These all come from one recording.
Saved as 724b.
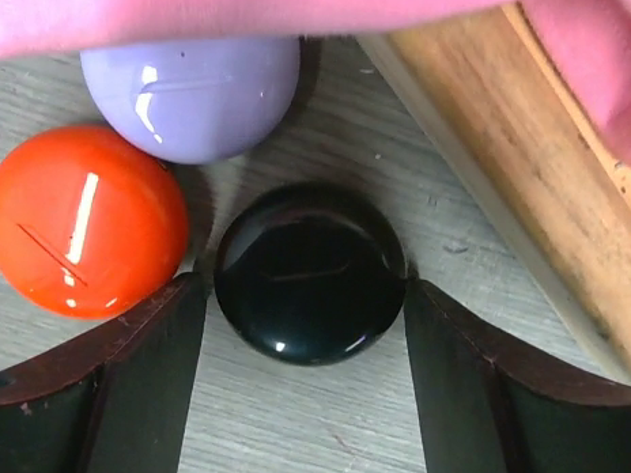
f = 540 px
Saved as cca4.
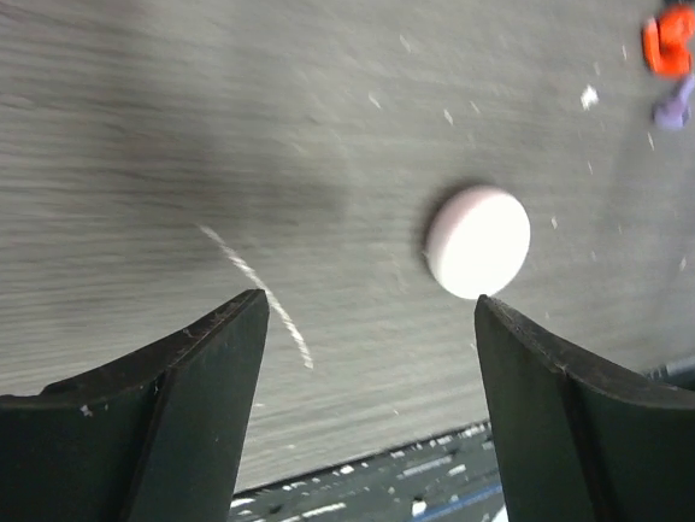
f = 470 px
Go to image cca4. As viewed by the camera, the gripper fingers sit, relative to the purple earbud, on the left.
